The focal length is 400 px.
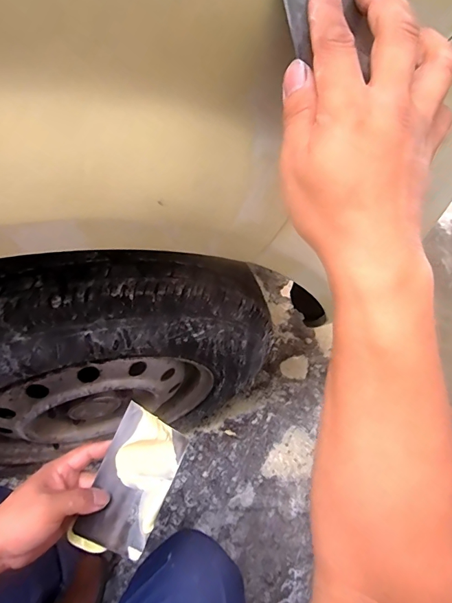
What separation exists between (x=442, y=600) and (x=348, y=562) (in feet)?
0.159

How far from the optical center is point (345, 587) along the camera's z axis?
0.772 ft

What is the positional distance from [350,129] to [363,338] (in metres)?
0.105

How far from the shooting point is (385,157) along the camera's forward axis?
19.6 cm

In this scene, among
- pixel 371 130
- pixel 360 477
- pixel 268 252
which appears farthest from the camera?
pixel 268 252

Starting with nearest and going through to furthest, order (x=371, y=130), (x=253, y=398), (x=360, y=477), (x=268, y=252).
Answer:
(x=371, y=130), (x=360, y=477), (x=268, y=252), (x=253, y=398)

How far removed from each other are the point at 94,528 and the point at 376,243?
0.389 metres

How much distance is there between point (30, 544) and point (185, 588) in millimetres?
285

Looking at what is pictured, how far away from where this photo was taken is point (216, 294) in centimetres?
47.6

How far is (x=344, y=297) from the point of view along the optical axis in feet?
0.705

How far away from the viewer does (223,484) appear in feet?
2.854

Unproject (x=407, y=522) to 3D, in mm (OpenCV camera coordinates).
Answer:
(95, 116, 210)

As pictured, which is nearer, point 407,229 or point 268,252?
point 407,229

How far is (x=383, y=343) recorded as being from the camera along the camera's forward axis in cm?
20.7

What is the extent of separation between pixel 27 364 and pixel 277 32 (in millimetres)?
364

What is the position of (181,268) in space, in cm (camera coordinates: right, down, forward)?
(-5.0, -3.7, 45.4)

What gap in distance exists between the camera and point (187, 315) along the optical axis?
0.460 meters

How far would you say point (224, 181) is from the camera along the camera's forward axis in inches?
11.59

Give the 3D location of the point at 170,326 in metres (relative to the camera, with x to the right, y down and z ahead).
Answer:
(-0.063, 0.028, 0.455)

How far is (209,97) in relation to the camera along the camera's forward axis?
25.1 centimetres

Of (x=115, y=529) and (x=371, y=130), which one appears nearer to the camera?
(x=371, y=130)

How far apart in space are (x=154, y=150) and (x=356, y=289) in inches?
6.15

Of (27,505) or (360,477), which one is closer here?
(360,477)
